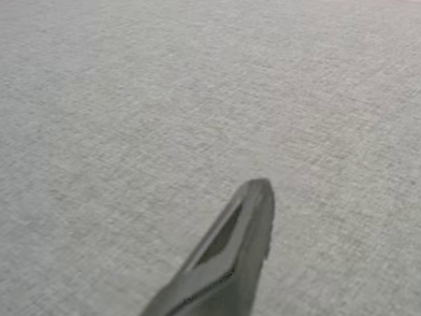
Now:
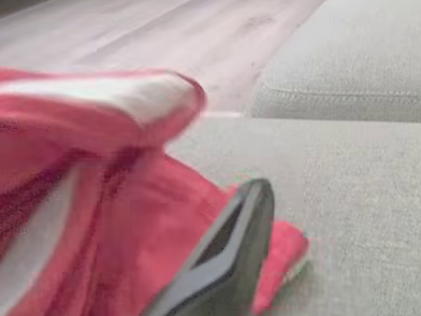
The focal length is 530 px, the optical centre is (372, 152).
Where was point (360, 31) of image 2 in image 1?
out of view
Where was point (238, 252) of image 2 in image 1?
on the gripper
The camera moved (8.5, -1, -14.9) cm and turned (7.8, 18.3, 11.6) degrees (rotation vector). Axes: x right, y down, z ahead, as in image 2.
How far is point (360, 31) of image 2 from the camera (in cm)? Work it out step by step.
In image 1: out of view, so can't triangulate
Estimated depth: about 66.7 cm
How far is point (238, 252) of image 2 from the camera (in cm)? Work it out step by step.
In image 1: it moves with the camera, so can't triangulate
Estimated depth: about 8.8 cm
